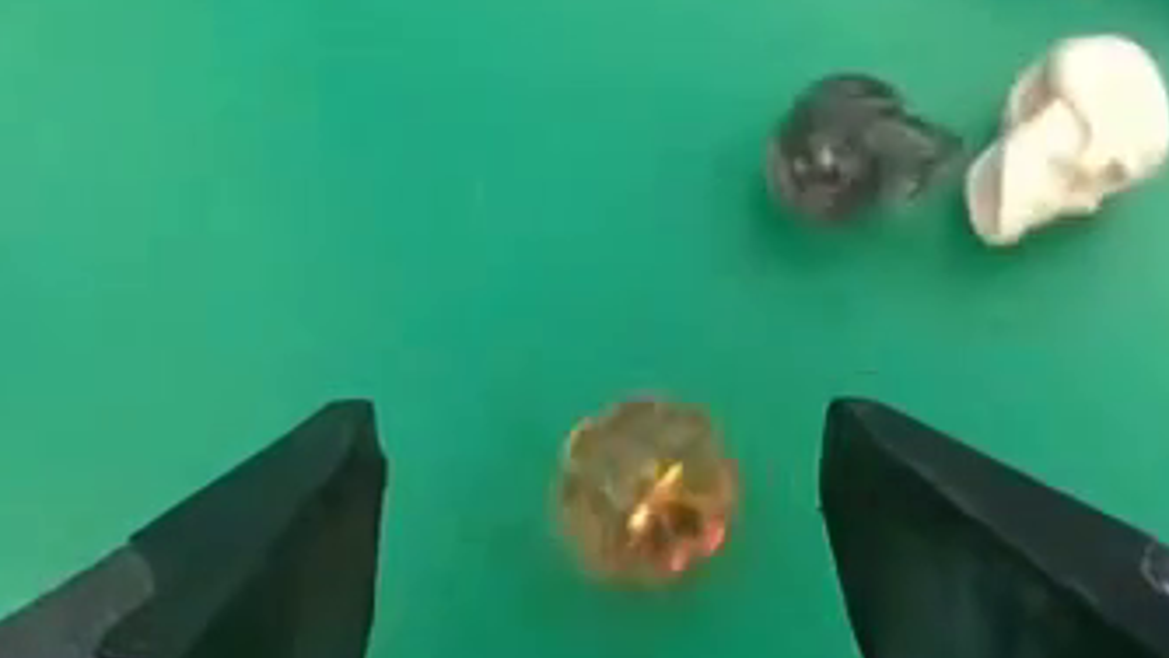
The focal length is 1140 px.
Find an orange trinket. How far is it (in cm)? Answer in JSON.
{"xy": [642, 491], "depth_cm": 14.3}
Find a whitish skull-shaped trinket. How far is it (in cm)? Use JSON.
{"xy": [1076, 138], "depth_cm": 15.9}
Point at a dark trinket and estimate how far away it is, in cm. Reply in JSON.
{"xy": [855, 148], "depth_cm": 16.2}
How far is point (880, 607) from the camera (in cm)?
9.3
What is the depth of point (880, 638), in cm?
9.3
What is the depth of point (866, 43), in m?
0.176
